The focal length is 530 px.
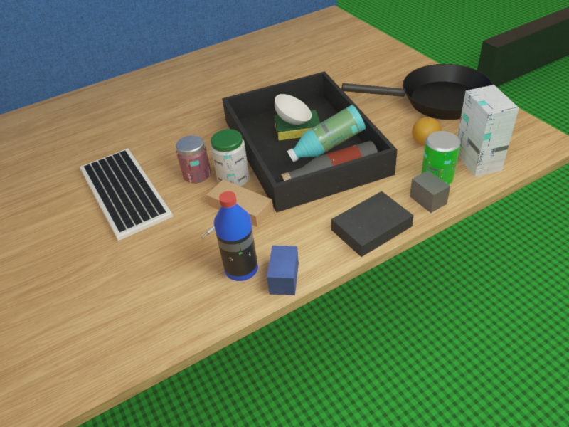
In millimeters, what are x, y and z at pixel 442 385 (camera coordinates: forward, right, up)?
(1742, 515, -562)

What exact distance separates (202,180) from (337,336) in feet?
2.943

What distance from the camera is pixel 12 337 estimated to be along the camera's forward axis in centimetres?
100.2

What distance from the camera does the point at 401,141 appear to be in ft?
4.435

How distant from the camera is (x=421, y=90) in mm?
1507

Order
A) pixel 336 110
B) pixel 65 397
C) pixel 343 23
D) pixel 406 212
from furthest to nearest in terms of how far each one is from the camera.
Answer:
1. pixel 343 23
2. pixel 336 110
3. pixel 406 212
4. pixel 65 397

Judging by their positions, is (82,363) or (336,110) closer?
(82,363)

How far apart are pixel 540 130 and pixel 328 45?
0.733 metres

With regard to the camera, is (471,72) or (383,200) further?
(471,72)

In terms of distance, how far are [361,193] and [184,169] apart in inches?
16.48

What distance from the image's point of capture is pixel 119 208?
1.217 m

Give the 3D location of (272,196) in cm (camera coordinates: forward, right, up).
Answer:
(118.9, -2.8, 3.7)

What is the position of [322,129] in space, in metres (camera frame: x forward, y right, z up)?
(1.208, 0.086, 0.190)

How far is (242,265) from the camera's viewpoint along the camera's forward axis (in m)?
1.030

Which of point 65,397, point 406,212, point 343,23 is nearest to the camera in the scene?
point 65,397

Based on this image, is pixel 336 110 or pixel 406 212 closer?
pixel 406 212

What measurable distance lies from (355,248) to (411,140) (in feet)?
1.341

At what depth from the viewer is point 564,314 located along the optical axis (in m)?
1.901

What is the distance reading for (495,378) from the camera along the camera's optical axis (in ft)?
5.731

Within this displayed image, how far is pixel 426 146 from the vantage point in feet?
3.834

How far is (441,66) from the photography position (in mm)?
1525

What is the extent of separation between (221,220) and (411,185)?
454 millimetres

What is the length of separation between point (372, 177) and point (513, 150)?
36.3 cm
